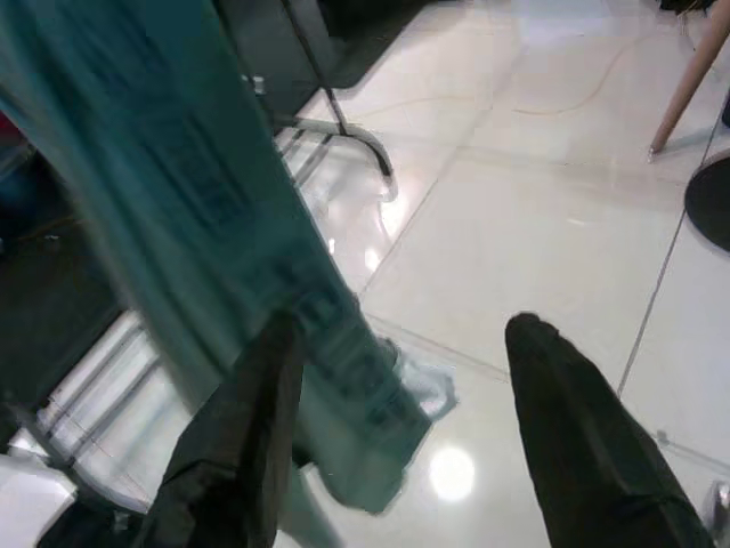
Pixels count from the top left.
the spot at 653,135 depth value: 105.4 centimeters
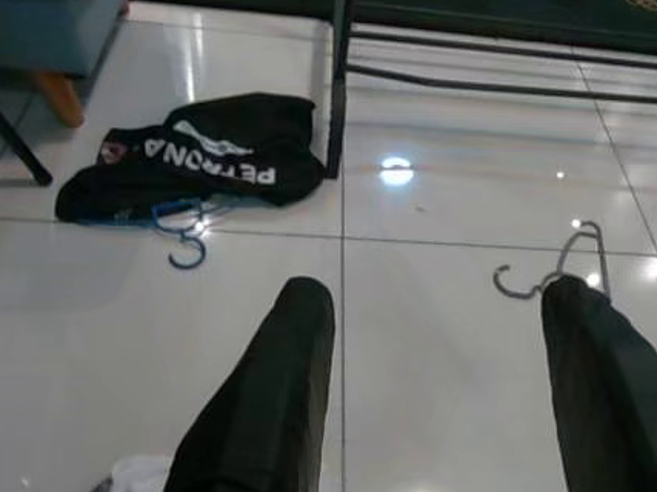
the spot at 433,382 depth value: 82.6 centimeters
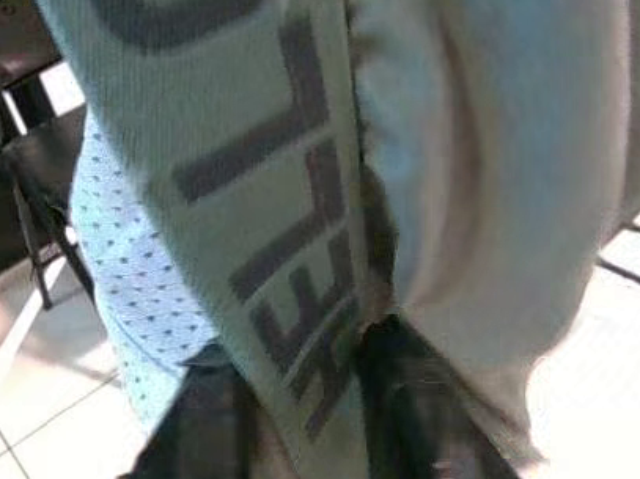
the spot at 308,302 depth value: 8.9 centimeters
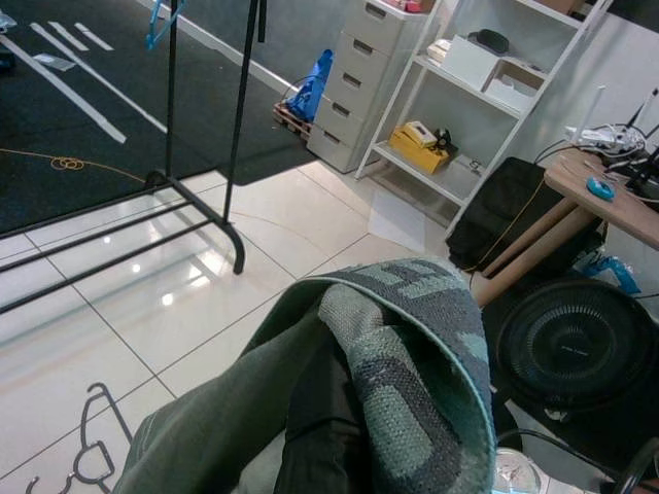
the spot at 602,48 depth value: 157.0 centimeters
